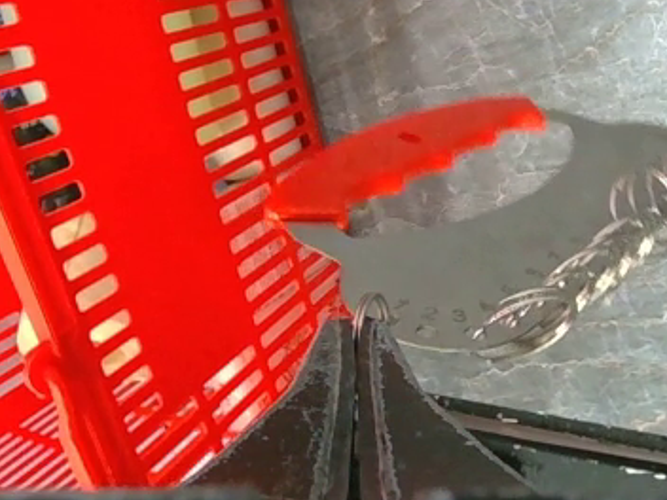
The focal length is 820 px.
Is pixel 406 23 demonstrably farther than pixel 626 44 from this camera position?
Yes

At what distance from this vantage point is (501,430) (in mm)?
536

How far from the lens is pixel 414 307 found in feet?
0.534

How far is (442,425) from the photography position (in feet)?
0.316

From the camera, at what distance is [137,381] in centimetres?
39.9

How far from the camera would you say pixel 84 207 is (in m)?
0.376

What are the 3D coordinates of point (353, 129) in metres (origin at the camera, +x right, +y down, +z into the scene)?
(0.013, -0.075, 0.511)

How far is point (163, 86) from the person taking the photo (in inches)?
16.31

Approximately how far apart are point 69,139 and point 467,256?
251 mm

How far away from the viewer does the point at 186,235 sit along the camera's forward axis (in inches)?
16.77

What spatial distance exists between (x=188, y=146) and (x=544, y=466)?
30.2 cm

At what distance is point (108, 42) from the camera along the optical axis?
0.387 m

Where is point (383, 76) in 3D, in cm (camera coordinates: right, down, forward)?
(3.0, -10.2, 47.9)

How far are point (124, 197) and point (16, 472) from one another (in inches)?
11.13

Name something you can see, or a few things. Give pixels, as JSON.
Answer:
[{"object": "keyring", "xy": [518, 235]}, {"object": "red strip", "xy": [421, 150]}]

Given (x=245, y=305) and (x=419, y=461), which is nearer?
(x=419, y=461)

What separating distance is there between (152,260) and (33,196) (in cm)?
7.4

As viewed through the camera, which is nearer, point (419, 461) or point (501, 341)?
point (419, 461)
